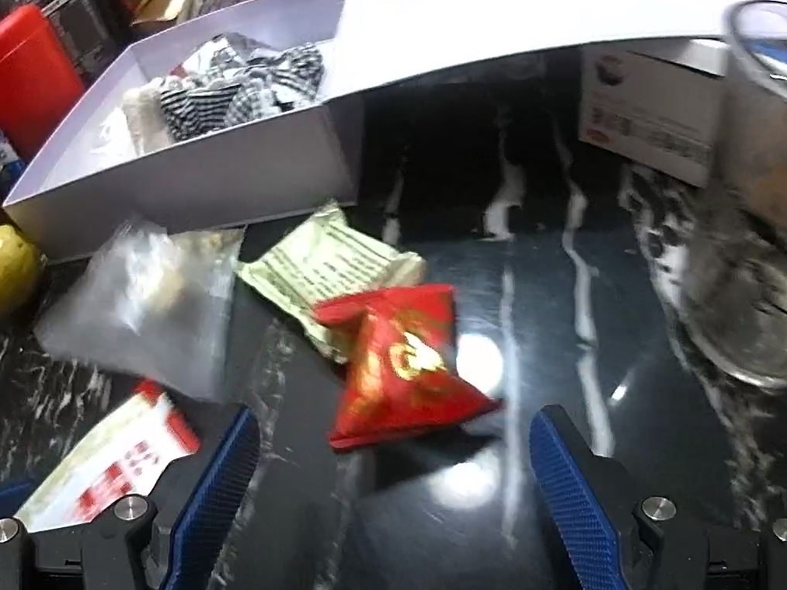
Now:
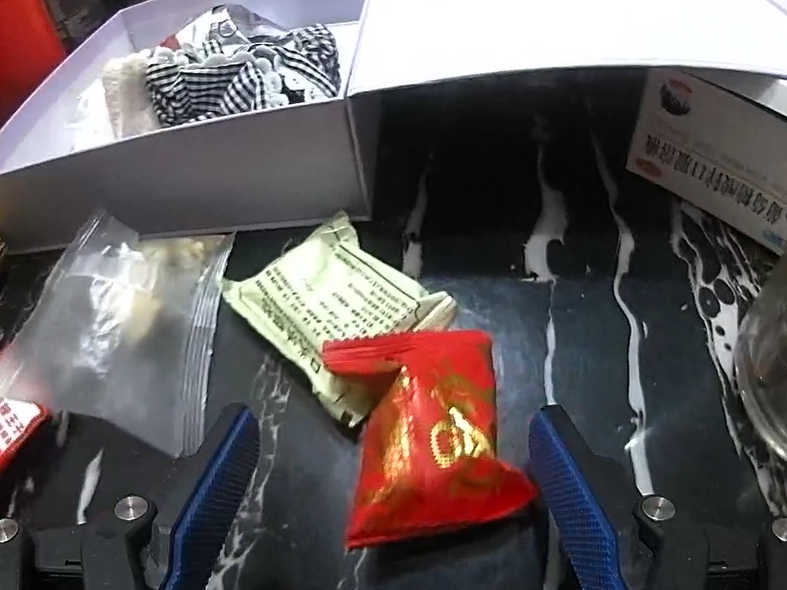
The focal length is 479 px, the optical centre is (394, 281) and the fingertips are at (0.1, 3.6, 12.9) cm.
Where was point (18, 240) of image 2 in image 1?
[57, 250]
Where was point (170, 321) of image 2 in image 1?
[193, 294]
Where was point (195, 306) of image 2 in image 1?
[213, 281]
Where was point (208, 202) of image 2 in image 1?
[220, 202]
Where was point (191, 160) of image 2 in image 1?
[202, 168]
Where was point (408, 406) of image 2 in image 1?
[375, 337]
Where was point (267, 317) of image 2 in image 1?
[273, 287]
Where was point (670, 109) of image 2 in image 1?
[606, 81]
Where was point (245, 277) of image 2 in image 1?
[254, 258]
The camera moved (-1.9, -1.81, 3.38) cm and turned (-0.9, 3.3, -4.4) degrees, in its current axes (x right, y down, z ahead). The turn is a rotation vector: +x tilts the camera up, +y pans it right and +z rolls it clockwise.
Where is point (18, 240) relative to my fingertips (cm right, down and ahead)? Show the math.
In image 1: (57, 250)
Lens distortion: too large to triangulate
Depth by eye ≈ 20.7 cm
Right of the camera ≈ -21.1 cm
Down from the camera ≈ -2.3 cm
From the fingertips = (right, down, depth) - fingertips = (-21.1, -2.3, 20.7) - (0.1, 3.6, 12.9) = (-21.2, -5.9, 7.8) cm
Would the fingertips close on that exact spot? no
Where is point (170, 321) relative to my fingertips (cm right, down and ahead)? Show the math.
In image 1: (193, 294)
Lens distortion: too large to triangulate
Depth by eye ≈ 15.4 cm
Right of the camera ≈ -7.8 cm
Down from the camera ≈ 1.4 cm
From the fingertips = (right, down, depth) - fingertips = (-7.8, 1.4, 15.4) - (0.1, 3.6, 12.9) = (-7.9, -2.2, 2.5) cm
Would the fingertips close on that exact spot? no
